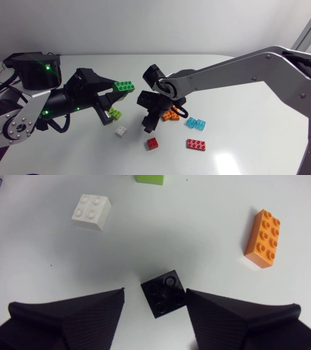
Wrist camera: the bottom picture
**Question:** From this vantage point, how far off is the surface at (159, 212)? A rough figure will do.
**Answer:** 16 cm

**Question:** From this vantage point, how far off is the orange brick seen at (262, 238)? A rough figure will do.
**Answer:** 13 cm

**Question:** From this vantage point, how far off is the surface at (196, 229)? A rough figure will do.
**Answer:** 15 cm

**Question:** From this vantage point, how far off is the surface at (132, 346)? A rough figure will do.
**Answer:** 13 cm

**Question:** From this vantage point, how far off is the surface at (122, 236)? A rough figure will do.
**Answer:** 15 cm

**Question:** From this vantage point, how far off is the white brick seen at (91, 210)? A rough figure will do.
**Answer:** 13 cm

